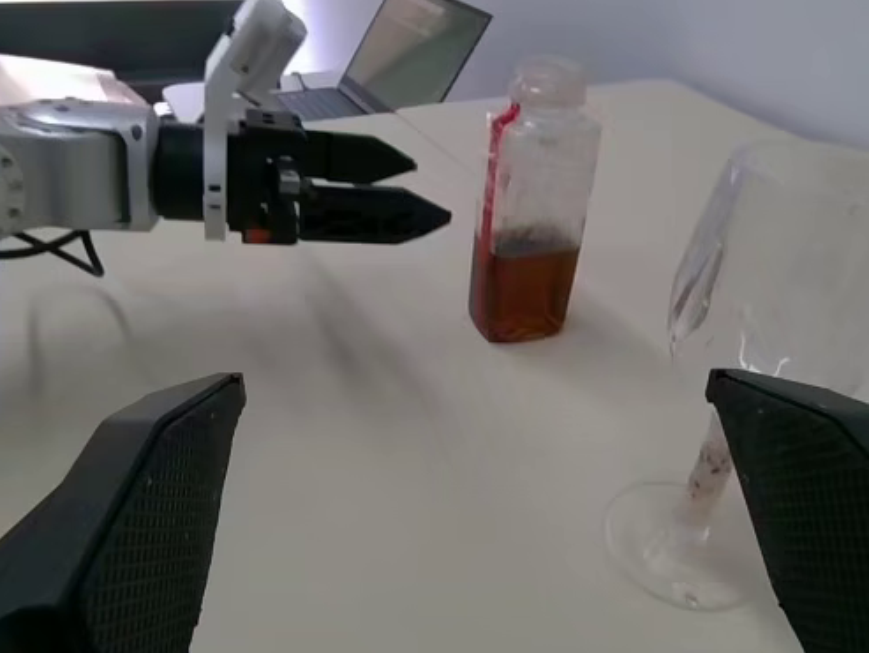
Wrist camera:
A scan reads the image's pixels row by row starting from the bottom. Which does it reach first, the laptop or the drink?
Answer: the drink
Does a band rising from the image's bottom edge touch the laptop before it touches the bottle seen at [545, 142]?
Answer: no
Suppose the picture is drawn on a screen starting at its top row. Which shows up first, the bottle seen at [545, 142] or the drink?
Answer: the bottle
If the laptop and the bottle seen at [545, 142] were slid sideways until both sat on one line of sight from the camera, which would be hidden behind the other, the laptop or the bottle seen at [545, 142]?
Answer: the laptop
